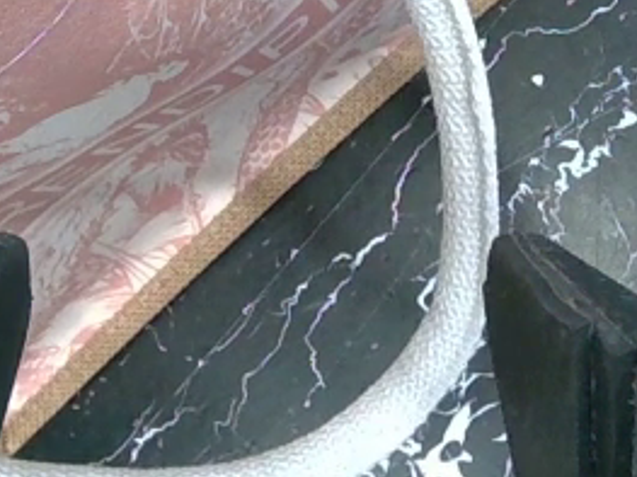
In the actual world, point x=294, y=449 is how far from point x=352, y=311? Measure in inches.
That's roughly 6 inches.
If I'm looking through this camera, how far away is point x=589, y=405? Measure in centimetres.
Roughly 11 centimetres.
